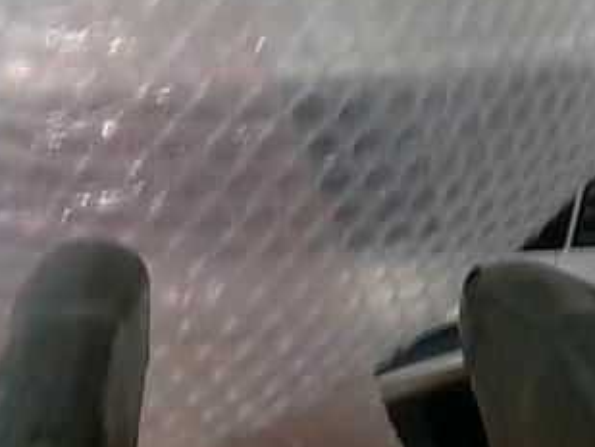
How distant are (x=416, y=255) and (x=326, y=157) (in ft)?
0.145

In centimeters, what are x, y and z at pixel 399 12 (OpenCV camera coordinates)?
(1.8, -3.7, 13.9)

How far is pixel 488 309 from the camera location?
0.314 feet

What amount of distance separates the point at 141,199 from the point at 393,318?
77 mm

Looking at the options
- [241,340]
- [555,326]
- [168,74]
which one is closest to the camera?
[555,326]

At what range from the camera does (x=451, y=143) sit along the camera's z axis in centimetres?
16.7

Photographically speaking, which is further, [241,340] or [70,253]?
[241,340]

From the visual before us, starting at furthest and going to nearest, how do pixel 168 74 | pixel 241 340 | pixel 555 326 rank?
pixel 241 340, pixel 168 74, pixel 555 326

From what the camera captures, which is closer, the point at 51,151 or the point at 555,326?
the point at 555,326

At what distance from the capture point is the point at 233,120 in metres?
0.135

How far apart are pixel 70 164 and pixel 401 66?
0.062m

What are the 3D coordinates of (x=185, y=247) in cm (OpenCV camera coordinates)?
(-2.2, 0.5, 15.1)

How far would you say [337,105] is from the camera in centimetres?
14.3

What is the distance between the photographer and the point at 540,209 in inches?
7.92

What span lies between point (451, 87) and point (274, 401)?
0.084m

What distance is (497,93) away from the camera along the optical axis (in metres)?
0.166

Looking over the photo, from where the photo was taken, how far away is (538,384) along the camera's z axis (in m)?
0.079

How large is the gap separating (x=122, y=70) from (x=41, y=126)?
0.057ft

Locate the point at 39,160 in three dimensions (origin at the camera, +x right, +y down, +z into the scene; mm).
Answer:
(-45, -11, 135)

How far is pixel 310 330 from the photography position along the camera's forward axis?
0.178 meters

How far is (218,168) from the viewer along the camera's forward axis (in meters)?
0.141

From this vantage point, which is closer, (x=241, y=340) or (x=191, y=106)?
(x=191, y=106)

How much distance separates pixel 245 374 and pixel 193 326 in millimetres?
21
